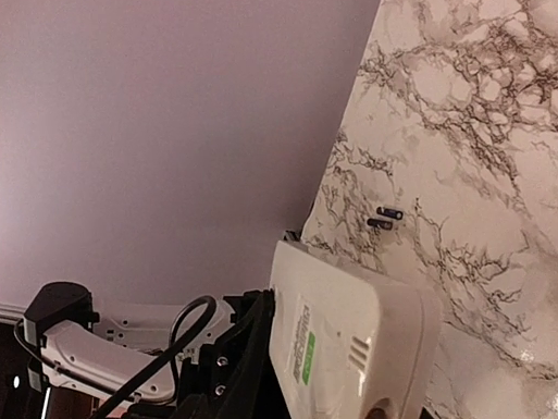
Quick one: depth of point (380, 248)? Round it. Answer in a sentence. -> That's 45 centimeters.
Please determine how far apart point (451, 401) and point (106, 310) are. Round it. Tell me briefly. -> ~40 centimeters
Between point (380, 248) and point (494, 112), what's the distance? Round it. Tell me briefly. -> Approximately 22 centimeters.
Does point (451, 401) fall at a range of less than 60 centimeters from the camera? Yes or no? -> Yes.
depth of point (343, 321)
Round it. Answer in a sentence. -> The camera is 8 centimeters from point (343, 321).
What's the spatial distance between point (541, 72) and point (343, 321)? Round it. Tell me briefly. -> ~31 centimeters
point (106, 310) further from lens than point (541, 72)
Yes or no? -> Yes.
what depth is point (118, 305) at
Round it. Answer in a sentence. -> I'd say 43 centimeters.
